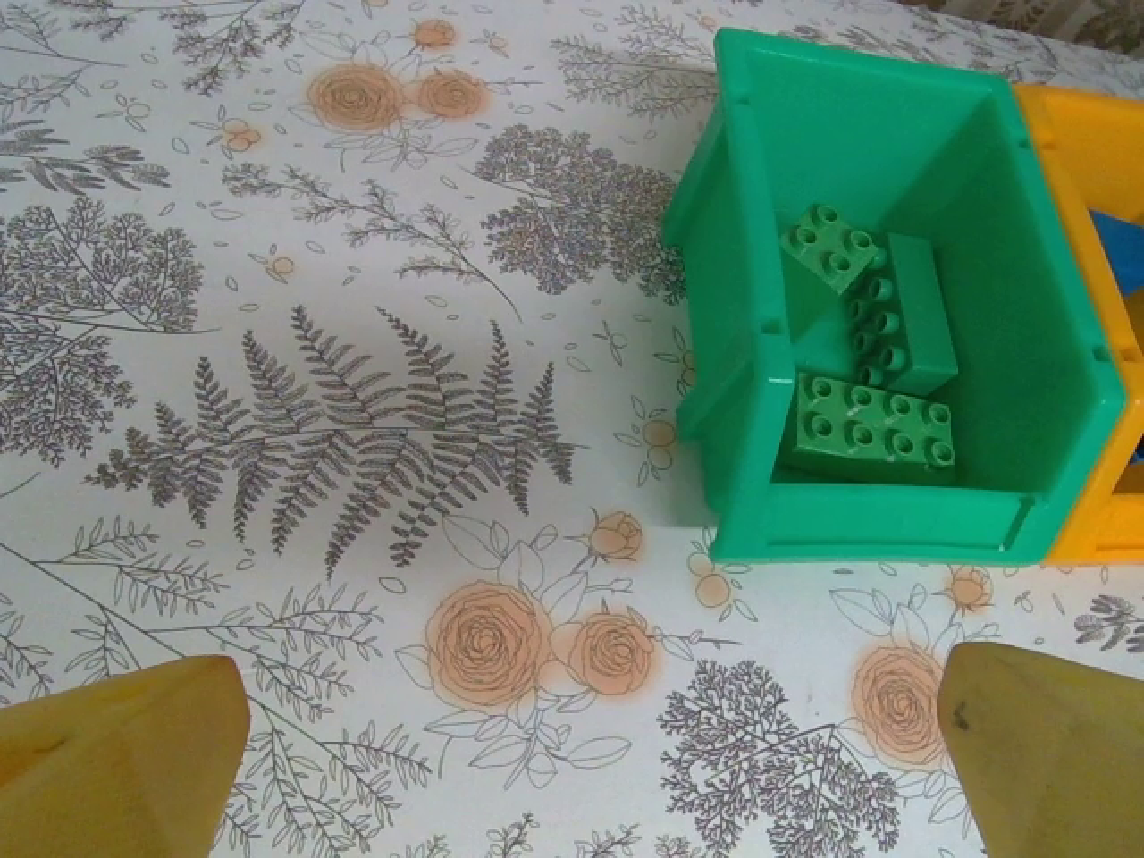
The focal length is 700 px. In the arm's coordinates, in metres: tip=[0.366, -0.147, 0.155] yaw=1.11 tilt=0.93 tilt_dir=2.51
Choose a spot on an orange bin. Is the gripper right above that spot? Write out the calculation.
Orange bin: at (1085, 134)
Spot straight below the gripper: (492, 733)
Gap right in the image ≈ 0.223 m
Gap up in the image ≈ 0.220 m
Image right, in the arm's axes = (cos(yaw), sin(yaw)) = (cos(1.11), sin(1.11)) = (0.445, 0.896)
Image up, in the arm's axes = (-sin(yaw), cos(yaw)) = (-0.896, 0.445)
Move = gap right × image right + gap up × image up = 0.223 × (0.445, 0.896) + 0.220 × (-0.896, 0.445) = (-0.098, 0.298) m
Goal = tip + move = (0.366, -0.147) + (-0.098, 0.298) = (0.268, 0.151) m
Length of the move = √((-0.098)² + 0.298²) = 0.314 m
Lined up (within 0.02 m)? 0.314 ≥ 0.02, so no
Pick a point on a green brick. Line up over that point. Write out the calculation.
Green brick: at (903, 347)
Spot straight below the gripper: (492, 733)
Gap right in the image ≈ 0.148 m
Gap up in the image ≈ 0.135 m
Image right, in the arm's axes = (cos(yaw), sin(yaw)) = (cos(1.11), sin(1.11)) = (0.445, 0.896)
Image up, in the arm's axes = (-sin(yaw), cos(yaw)) = (-0.896, 0.445)
Move = gap right × image right + gap up × image up = 0.148 × (0.445, 0.896) + 0.135 × (-0.896, 0.445) = (-0.055, 0.193) m
Goal = tip + move = (0.366, -0.147) + (-0.055, 0.193) = (0.311, 0.046) m
Length of the move = √((-0.055)² + 0.193²) = 0.201 m
Lined up already (within 0.02 m)? 0.201 ≥ 0.02, so no
